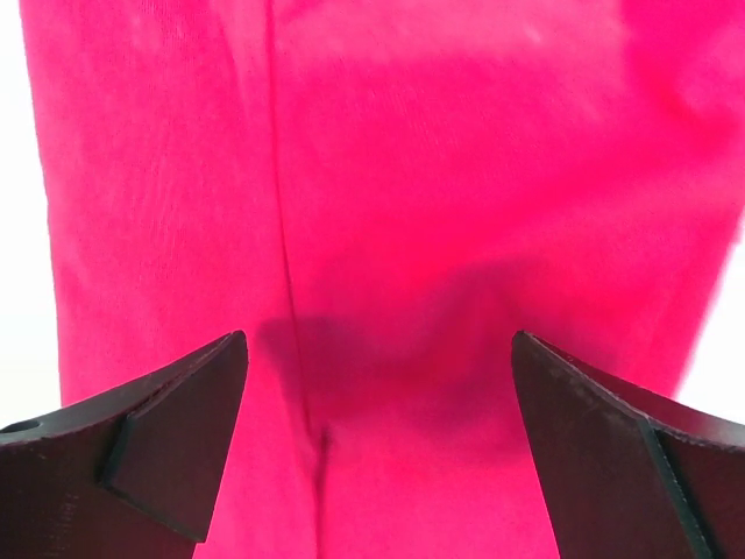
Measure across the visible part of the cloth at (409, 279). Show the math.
Actual size ≈ 23.6 cm
Endpoints: (55, 279), (717, 279)
Size in pixels = 717 − 55 = 662 px
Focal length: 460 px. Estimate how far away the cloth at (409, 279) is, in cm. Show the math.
Distance from the camera = focal length × actual size / size in pixels = 460 × 23.6 / 662 = 16.4 cm
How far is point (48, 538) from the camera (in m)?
0.065
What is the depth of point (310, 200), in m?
0.156
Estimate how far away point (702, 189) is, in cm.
14.4
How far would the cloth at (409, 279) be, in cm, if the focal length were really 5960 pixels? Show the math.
Distance from the camera = focal length × actual size / size in pixels = 5960 × 23.6 / 662 = 212.5 cm
